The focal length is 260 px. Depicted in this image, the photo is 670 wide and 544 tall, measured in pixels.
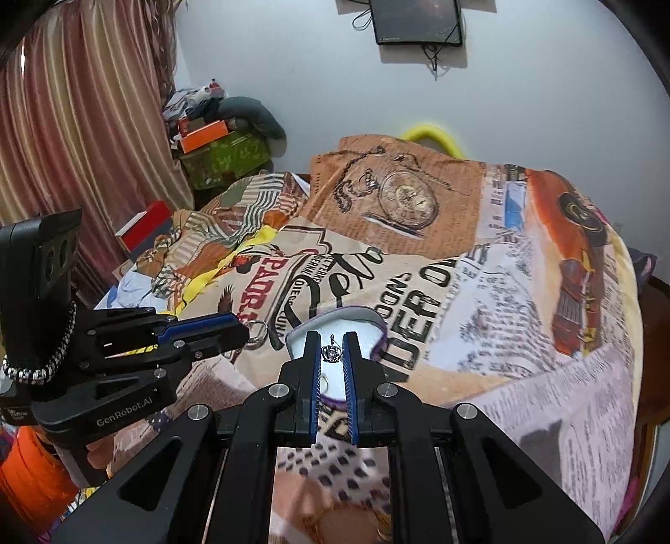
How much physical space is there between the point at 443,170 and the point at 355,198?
0.847 feet

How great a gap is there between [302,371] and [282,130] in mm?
1707

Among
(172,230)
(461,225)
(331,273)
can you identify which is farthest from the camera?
(172,230)

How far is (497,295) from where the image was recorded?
10.52 inches

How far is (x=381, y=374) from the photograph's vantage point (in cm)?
9.0

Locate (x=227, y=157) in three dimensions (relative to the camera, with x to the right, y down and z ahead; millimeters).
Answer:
(-583, -698, 1327)

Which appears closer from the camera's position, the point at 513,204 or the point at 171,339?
the point at 171,339

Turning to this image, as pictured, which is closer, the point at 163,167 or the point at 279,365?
the point at 279,365

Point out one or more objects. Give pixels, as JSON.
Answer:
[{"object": "small silver crown pendant", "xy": [332, 354]}, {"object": "silver ring", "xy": [258, 337]}]

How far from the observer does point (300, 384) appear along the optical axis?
0.274 feet

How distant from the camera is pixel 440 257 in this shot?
16.40 inches

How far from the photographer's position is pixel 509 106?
29.76 inches

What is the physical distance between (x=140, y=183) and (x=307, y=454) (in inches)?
72.05

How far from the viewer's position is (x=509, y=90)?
2.300ft

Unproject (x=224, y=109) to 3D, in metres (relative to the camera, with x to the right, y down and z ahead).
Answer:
(-0.581, -0.948, 1.157)

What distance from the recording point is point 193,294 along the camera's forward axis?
1.429 feet

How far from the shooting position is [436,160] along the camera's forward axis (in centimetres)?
56.5

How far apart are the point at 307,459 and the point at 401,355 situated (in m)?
0.139
